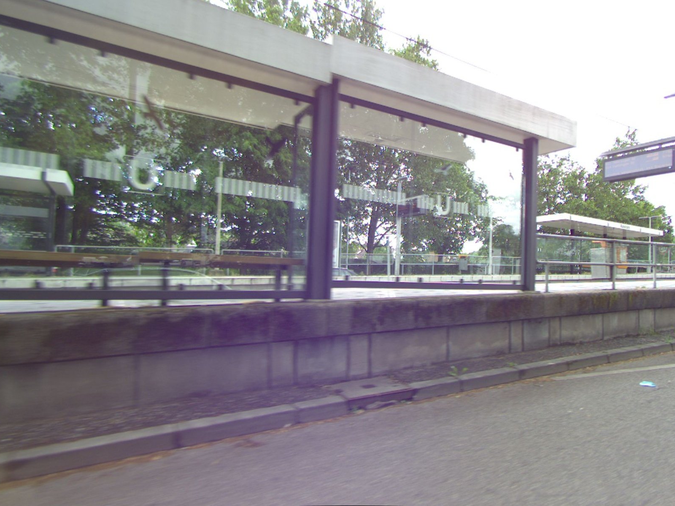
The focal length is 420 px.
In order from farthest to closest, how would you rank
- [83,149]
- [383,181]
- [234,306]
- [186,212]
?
[383,181] → [186,212] → [83,149] → [234,306]

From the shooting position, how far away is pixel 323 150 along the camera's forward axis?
182 inches

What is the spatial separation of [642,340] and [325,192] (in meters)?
6.19

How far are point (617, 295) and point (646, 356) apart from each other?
1.15m

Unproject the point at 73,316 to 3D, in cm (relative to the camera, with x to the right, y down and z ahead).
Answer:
(-207, 48, 335)

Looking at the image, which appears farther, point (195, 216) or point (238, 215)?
point (238, 215)

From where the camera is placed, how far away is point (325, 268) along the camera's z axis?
4596mm

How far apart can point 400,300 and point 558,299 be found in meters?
2.99

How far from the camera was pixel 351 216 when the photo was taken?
1334 inches

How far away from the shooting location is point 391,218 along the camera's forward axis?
54.3 ft

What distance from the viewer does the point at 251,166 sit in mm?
26634

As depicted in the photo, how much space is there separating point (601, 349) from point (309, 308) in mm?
4839

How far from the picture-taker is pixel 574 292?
21.4 ft

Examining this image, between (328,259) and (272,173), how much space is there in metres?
21.2

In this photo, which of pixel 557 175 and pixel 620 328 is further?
pixel 557 175

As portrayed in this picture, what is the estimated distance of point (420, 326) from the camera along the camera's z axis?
5.10 m

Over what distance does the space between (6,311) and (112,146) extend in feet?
61.3

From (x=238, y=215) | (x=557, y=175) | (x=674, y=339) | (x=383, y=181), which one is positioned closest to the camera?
(x=674, y=339)

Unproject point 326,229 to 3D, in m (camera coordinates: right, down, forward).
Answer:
(-0.12, -0.25, 4.60)

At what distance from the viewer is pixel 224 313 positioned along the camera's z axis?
3923mm

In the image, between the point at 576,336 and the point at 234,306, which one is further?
the point at 576,336

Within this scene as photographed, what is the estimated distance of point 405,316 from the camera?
488 centimetres

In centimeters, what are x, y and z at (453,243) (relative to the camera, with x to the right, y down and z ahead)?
(1464, -120, 5184)
